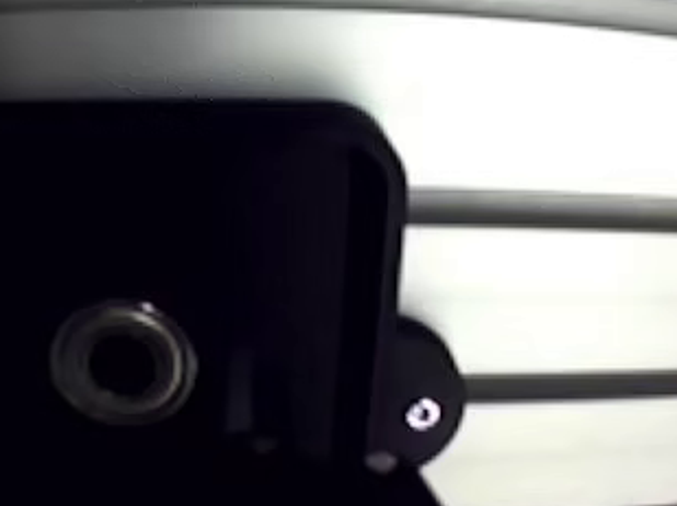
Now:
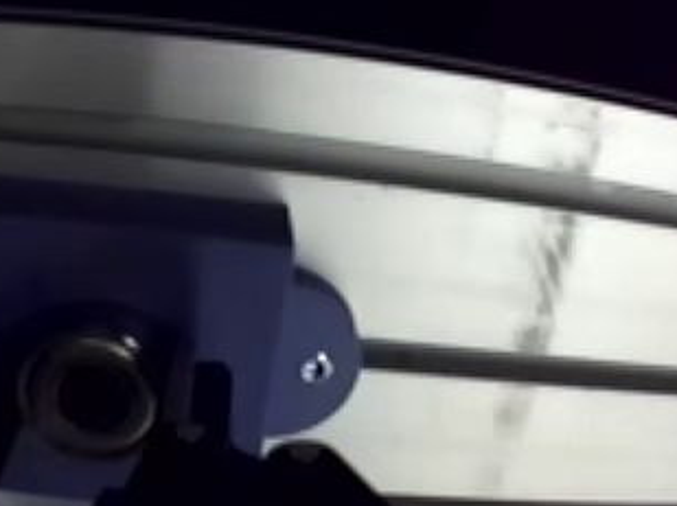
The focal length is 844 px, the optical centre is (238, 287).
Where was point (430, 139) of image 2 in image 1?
out of view
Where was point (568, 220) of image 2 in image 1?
out of view
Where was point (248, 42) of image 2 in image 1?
out of view
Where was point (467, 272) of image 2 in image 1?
out of view
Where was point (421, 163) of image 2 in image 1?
out of view
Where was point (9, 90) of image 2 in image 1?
out of view
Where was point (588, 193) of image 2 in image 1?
out of view
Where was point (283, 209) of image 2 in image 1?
out of view
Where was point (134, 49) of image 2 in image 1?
out of view
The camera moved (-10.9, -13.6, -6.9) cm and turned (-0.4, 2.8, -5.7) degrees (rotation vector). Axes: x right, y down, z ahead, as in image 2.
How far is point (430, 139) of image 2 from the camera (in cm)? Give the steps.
Same point in image 1: out of view, so can't triangulate
Depth ≈ 18.8 cm
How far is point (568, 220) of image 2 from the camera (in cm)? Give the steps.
Same point in image 1: out of view, so can't triangulate
Depth ≈ 19.6 cm
